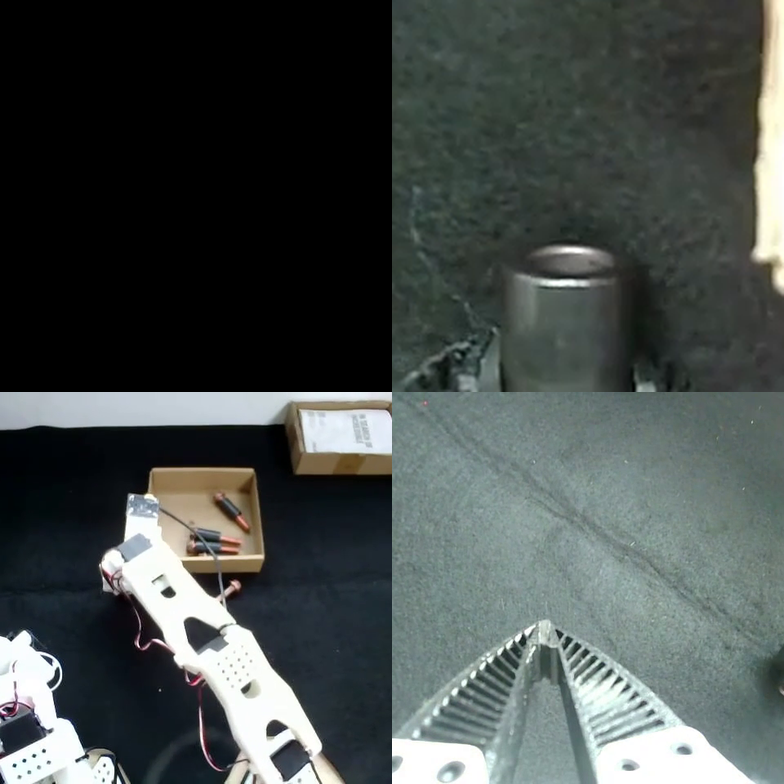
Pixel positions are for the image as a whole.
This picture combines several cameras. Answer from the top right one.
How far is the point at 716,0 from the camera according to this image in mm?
121

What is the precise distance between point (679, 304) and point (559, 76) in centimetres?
4.0

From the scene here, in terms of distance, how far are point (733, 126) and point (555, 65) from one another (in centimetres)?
2.8

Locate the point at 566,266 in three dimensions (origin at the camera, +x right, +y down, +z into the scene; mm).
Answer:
(-3, 10, 120)

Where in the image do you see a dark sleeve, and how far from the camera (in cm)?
[561,379], 11.7 cm

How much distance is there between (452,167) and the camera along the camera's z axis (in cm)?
13.2

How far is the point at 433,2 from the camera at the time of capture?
0.12 meters

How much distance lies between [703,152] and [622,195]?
1.4cm

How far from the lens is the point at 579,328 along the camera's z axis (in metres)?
0.12

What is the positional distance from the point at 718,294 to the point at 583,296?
28mm

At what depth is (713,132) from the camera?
126mm

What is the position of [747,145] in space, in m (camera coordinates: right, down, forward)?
(0.024, -0.008, 0.126)

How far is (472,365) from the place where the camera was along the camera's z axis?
12.1 centimetres

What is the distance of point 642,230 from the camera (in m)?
0.13

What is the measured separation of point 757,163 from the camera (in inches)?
4.97
